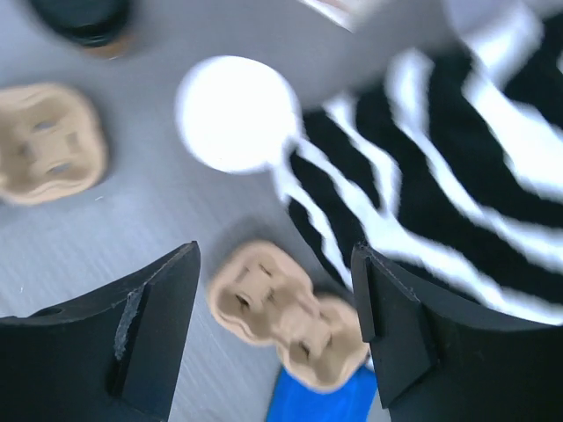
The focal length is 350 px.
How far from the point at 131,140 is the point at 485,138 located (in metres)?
0.356

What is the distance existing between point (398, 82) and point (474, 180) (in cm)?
11.5

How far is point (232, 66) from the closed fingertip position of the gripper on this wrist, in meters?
0.182

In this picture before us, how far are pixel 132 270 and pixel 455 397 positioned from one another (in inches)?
15.35

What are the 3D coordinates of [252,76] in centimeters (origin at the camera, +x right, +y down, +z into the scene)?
(-2.4, -10.7, 27.4)

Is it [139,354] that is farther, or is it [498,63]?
[498,63]

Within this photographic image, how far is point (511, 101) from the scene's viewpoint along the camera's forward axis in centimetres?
29.3

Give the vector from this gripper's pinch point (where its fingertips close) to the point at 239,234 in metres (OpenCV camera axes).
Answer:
(-0.051, 0.012, 0.282)

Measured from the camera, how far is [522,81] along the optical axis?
0.956 ft

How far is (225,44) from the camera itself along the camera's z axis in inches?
15.81

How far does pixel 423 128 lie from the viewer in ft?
1.058

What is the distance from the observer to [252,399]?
1.510ft

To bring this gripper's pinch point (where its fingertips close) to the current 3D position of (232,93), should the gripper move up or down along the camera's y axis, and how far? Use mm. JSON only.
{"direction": "up", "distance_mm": 110}

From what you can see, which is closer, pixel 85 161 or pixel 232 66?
pixel 232 66

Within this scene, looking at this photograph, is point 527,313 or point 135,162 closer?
point 527,313

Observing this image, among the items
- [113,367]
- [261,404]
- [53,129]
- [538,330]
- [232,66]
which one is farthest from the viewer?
[261,404]

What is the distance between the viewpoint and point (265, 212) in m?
0.438

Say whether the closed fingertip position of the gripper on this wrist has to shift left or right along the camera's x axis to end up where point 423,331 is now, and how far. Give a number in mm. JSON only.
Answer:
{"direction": "right", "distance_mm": 35}

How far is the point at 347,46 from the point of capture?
449mm

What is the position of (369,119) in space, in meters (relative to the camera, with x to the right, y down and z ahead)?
(0.091, -0.096, 0.360)

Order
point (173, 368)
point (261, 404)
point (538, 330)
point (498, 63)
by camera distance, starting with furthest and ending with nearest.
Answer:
point (261, 404)
point (498, 63)
point (173, 368)
point (538, 330)

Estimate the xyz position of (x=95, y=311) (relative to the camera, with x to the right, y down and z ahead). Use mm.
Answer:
(-40, 22, 73)

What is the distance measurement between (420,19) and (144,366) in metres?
0.546

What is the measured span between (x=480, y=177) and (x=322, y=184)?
0.537 feet

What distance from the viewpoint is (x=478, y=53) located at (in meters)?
0.303

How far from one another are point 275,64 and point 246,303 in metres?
0.296

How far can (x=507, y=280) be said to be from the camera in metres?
0.324
